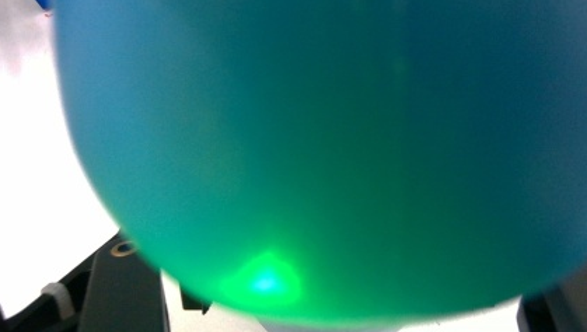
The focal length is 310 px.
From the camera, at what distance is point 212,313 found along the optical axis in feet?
0.523

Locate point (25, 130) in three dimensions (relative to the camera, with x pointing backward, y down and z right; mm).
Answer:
(-239, -28, -212)

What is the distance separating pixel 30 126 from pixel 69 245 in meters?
0.124

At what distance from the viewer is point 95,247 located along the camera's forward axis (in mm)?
182

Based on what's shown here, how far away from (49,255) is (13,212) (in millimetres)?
48

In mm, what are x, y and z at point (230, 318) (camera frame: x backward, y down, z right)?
(-158, 80, -33)

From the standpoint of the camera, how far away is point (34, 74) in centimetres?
27.7

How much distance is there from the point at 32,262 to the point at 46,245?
0.035 feet

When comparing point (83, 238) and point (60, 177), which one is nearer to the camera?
point (83, 238)

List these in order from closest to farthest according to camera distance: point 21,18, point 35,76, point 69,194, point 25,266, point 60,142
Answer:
point 25,266, point 69,194, point 60,142, point 35,76, point 21,18

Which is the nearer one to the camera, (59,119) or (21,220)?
(21,220)

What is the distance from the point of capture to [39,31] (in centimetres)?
31.6

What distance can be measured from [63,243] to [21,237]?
0.097 feet

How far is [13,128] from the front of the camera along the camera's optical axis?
9.51 inches

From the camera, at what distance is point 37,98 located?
0.259 m

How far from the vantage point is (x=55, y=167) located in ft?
0.712

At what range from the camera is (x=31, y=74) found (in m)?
0.278

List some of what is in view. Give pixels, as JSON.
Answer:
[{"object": "bottle", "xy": [332, 137]}]
